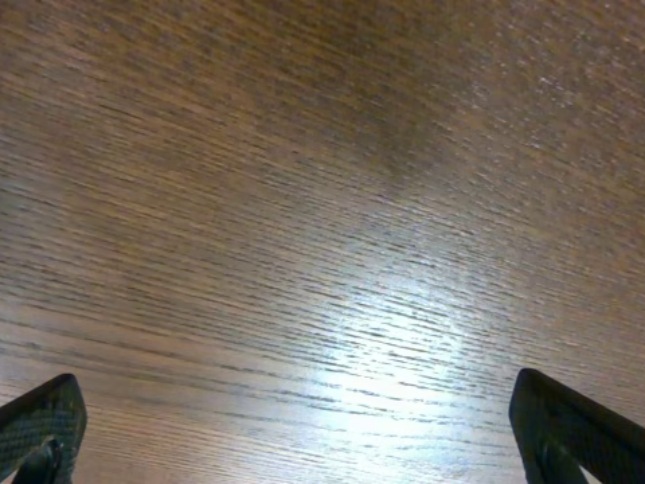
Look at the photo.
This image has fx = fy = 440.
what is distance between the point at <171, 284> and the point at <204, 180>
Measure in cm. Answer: 3 cm
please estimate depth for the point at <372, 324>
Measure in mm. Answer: 134 mm
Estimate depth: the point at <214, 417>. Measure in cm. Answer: 15 cm
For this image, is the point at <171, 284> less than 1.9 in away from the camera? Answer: no
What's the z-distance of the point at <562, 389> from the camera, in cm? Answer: 9 cm
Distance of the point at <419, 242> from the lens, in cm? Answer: 12 cm
